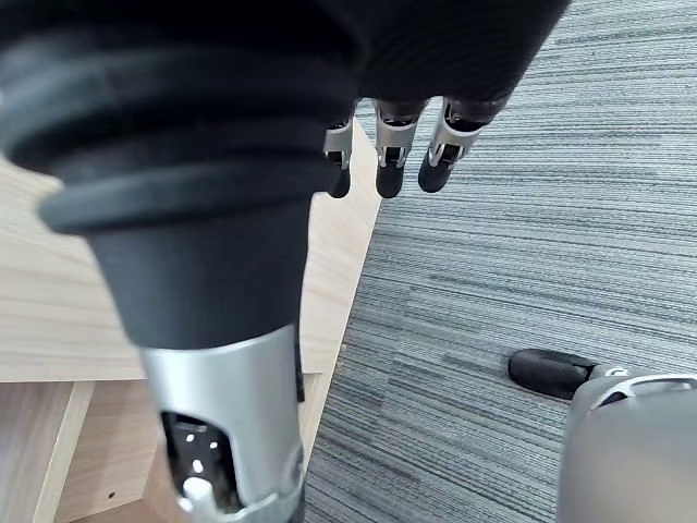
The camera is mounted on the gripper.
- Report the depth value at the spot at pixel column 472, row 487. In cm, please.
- 52.5 cm
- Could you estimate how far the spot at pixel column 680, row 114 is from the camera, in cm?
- 50.6 cm
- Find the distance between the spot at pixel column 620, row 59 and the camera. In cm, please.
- 56.5 cm
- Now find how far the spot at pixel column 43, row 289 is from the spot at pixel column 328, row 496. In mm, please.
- 605 mm
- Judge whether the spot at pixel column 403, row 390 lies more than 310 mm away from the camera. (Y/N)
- Y
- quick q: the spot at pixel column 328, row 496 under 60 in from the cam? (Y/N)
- Y
